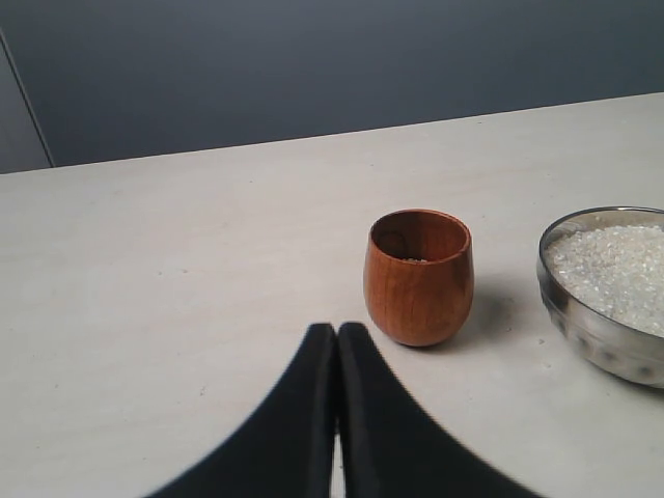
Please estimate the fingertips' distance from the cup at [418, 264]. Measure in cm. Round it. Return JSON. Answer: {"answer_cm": 20}
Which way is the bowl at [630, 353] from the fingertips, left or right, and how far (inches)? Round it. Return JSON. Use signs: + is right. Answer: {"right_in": 6}
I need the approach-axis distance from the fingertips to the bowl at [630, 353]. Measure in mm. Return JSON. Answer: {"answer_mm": 140}
